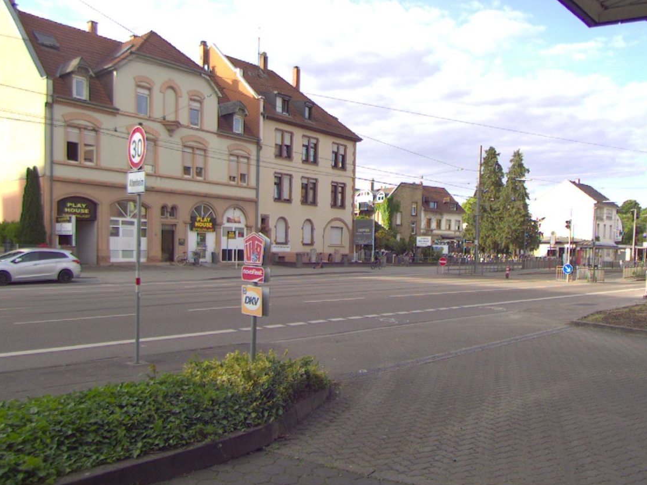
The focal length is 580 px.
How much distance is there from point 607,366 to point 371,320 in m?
6.57

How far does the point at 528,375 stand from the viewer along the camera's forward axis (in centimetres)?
781

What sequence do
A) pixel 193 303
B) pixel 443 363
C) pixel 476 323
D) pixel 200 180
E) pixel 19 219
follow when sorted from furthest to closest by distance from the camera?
pixel 200 180, pixel 19 219, pixel 193 303, pixel 476 323, pixel 443 363

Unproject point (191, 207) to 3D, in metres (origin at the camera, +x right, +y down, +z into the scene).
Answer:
(-9.27, -2.32, 40.84)

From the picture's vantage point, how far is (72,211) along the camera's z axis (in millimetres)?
34537

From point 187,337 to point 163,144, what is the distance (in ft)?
98.7

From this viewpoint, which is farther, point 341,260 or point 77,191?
point 341,260

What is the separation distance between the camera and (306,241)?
4945 cm

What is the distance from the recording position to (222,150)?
42631mm

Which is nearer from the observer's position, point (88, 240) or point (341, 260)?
point (88, 240)

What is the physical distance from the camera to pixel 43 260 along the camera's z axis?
25.3 m

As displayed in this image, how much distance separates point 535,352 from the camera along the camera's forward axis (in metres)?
9.50

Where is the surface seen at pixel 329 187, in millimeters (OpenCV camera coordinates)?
(487, -4668, 51767)

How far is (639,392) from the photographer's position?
6.61 m

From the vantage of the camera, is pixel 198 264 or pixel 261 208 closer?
pixel 198 264

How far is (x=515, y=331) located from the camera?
12239 mm

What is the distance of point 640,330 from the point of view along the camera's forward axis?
11.7 meters

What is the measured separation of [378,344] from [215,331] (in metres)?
3.58

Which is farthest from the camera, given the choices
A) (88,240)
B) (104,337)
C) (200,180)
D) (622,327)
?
(200,180)

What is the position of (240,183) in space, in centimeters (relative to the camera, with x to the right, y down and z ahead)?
(-626, -430, 4389)

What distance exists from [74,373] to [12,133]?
3292 centimetres

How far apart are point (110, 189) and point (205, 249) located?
33.7 meters

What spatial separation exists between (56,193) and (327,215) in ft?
78.7
